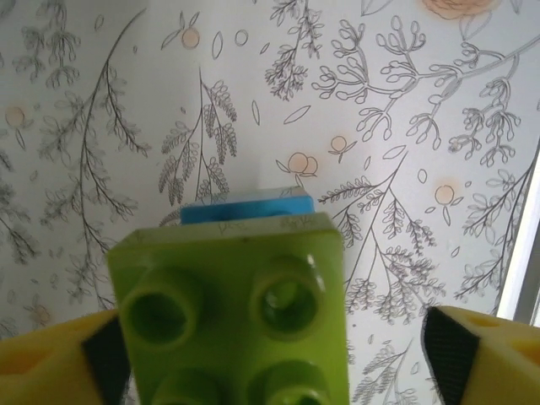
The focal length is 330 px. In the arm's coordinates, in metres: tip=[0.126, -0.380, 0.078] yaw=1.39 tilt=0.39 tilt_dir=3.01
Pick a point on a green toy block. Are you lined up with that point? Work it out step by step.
Green toy block: pixel (231, 305)
Going straight down, the gripper lands at: (279, 323)
Error right in the image ≈ -0.010 m
Error up in the image ≈ 0.014 m
Image right, in the arm's axes = (cos(yaw), sin(yaw)) = (cos(1.39), sin(1.39)) = (0.180, 0.984)
Image up, in the arm's axes = (-sin(yaw), cos(yaw)) = (-0.984, 0.180)
Move = error right × image right + error up × image up = -0.010 × (0.180, 0.984) + 0.014 × (-0.984, 0.180) = (-0.016, -0.007) m
Target = tip + move = (0.126, -0.380) + (-0.016, -0.007) = (0.110, -0.387) m
Length of the move = √((-0.016)² + (-0.007)²) = 0.017 m
Lined up (within 0.02 m)? 0.017 < 0.02, so yes
